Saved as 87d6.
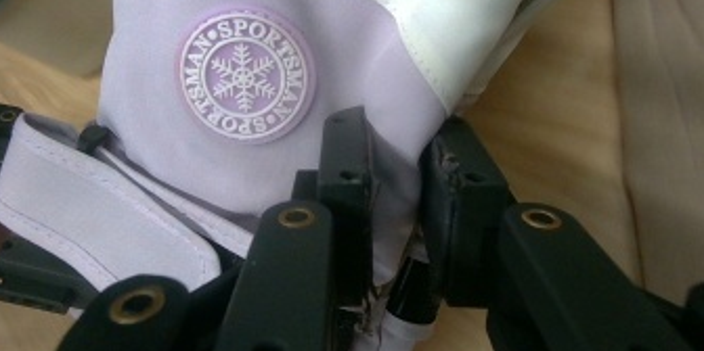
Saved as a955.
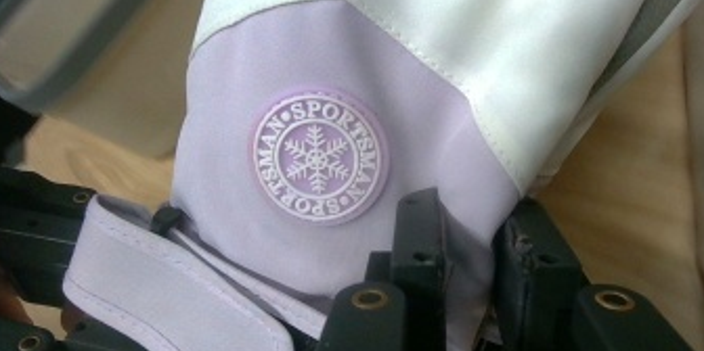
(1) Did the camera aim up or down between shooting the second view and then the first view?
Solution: Down
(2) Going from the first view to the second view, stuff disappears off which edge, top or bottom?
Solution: Bottom
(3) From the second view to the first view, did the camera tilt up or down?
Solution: Down
